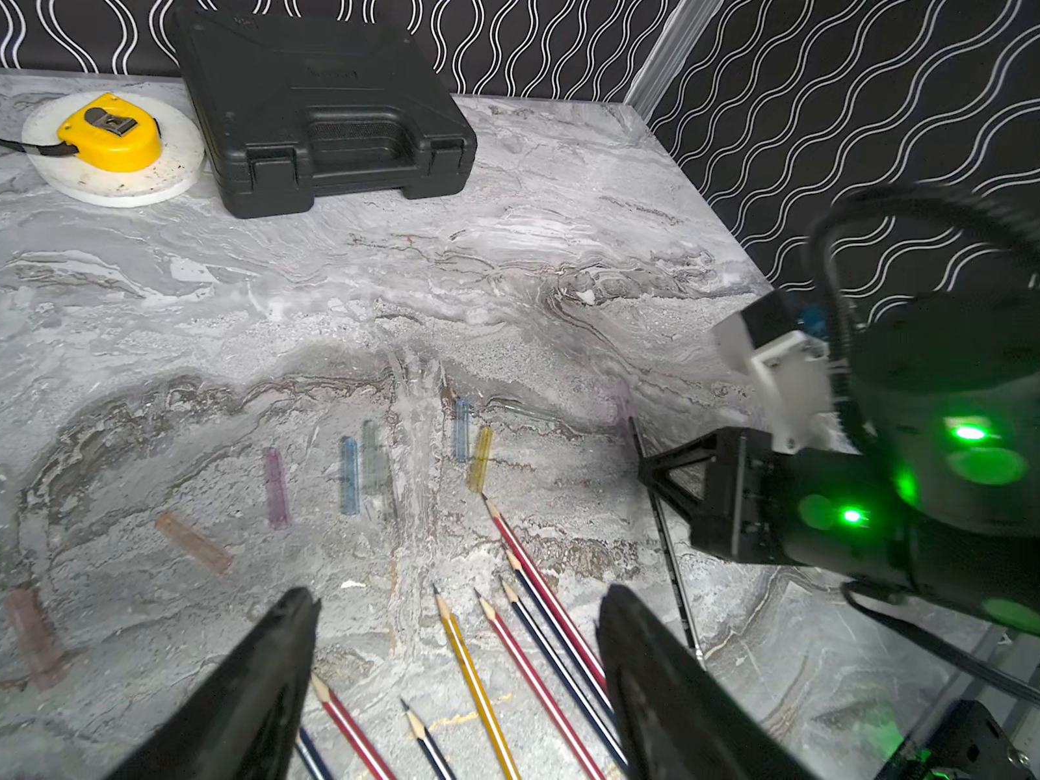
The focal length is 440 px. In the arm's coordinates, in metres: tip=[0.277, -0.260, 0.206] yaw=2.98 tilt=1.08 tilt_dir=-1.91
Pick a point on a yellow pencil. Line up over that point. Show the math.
Yellow pencil: pixel (447, 615)
Where the gripper would land: (358, 655)
Offset right in the picture ≈ 0.050 m
Offset up in the picture ≈ 0.019 m
Picture right, in the arm's axes = (cos(yaw), sin(yaw)) = (cos(2.98), sin(2.98)) = (-0.987, 0.161)
Picture up, in the arm's axes = (-sin(yaw), cos(yaw)) = (-0.161, -0.987)
Move = offset right * picture right + offset up * picture up = 0.050 * (-0.987, 0.161) + 0.019 * (-0.161, -0.987) = (-0.052, -0.011) m
New position = tip + move = (0.277, -0.260) + (-0.052, -0.011) = (0.225, -0.271) m
Length of the move = sqrt((-0.052)^2 + (-0.011)^2) = 0.053 m
Lined up already (within 0.02 m)? 0.053 >= 0.02, so no
